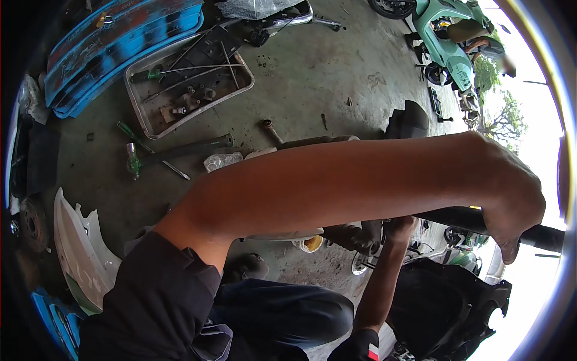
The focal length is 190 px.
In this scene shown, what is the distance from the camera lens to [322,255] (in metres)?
0.83

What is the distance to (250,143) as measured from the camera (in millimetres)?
616

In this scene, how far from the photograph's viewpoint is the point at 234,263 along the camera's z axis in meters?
0.59

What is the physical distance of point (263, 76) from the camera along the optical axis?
61.6cm

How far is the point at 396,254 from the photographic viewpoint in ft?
1.01

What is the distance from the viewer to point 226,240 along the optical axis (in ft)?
0.51

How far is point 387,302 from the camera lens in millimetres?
309

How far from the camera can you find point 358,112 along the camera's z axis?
0.91 m

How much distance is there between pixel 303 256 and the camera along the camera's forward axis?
0.78 meters
